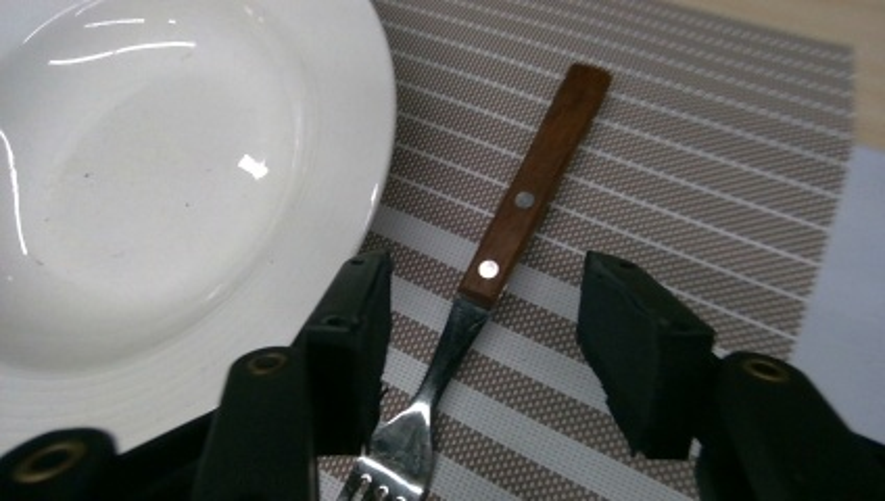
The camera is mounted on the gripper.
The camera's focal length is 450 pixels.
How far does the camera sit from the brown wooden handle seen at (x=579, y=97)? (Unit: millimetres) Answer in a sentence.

Along the camera's viewing axis, the brown wooden handle seen at (x=579, y=97) is 165 millimetres out.

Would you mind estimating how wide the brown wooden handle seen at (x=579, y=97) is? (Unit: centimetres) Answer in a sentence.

The brown wooden handle seen at (x=579, y=97) has a width of 1.4 centimetres.

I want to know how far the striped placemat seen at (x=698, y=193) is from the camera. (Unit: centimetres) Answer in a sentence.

Along the camera's viewing axis, the striped placemat seen at (x=698, y=193) is 15.7 centimetres out.

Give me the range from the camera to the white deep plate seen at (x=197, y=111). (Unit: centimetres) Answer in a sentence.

From where the picture was taken, the white deep plate seen at (x=197, y=111) is about 18.7 centimetres away.

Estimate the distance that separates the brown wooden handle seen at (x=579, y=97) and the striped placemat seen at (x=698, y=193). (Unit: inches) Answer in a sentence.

The vector from the brown wooden handle seen at (x=579, y=97) to the striped placemat seen at (x=698, y=193) has a length of 2.1 inches.

